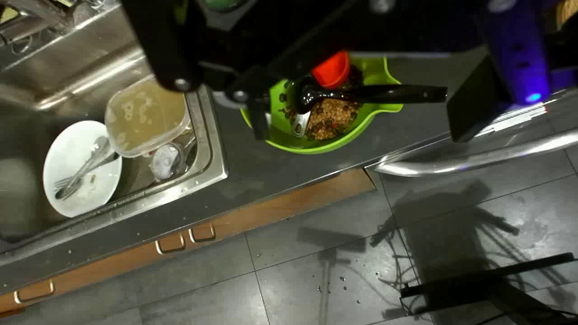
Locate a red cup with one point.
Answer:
[332,70]

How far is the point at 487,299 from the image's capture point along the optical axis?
1.037m

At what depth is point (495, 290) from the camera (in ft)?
3.340

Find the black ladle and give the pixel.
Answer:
(384, 94)
